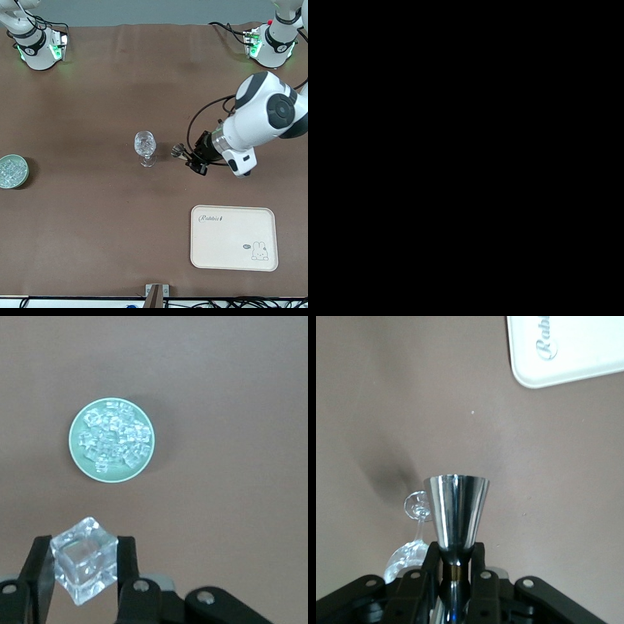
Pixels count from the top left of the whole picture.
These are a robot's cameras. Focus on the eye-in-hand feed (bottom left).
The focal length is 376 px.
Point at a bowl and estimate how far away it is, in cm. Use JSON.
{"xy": [111, 440], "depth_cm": 61.3}
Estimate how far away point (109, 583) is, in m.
0.165
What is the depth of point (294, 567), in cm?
64.5
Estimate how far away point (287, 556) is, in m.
0.644
